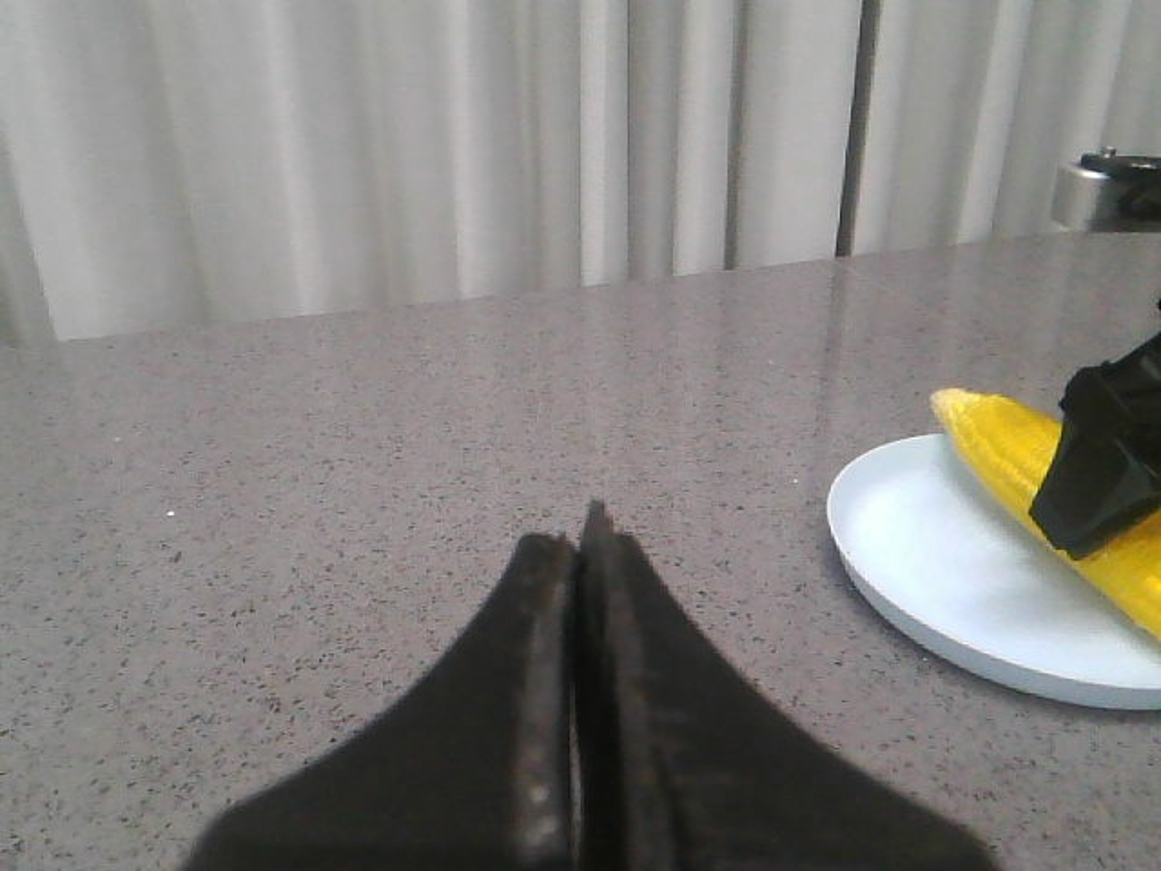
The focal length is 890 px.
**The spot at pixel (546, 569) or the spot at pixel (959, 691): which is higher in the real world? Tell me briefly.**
The spot at pixel (546, 569) is higher.

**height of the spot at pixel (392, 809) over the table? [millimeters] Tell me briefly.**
Its height is 195 mm.

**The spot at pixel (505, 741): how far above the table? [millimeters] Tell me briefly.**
Its height is 191 mm.

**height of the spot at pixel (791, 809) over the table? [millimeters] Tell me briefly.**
It's 193 mm up.

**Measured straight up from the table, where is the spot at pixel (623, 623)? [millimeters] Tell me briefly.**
Its height is 184 mm.

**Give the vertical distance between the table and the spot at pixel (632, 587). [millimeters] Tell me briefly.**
Its height is 182 mm.

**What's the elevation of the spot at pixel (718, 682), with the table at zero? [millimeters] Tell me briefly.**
It's 187 mm up.

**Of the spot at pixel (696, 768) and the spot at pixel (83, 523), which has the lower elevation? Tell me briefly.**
The spot at pixel (83, 523) is lower.

